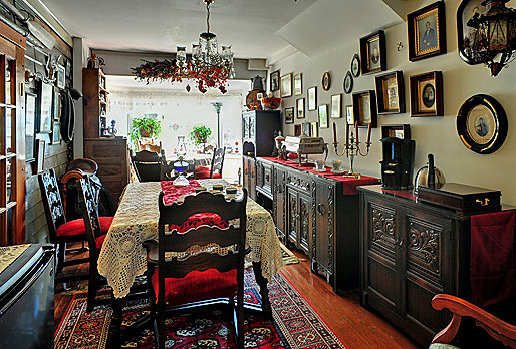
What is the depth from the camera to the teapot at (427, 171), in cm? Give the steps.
Opposite edges: (432, 154), (414, 194)
Real size parallel to the image plane ≈ 27.5 cm
Apparent size = √((432 - 414)² + (194 - 154)²) = 44 px
Focal length ≈ 370 px
Distance = focal length × real size / apparent size = 370 × 27.5 / 44 = 231.2 cm
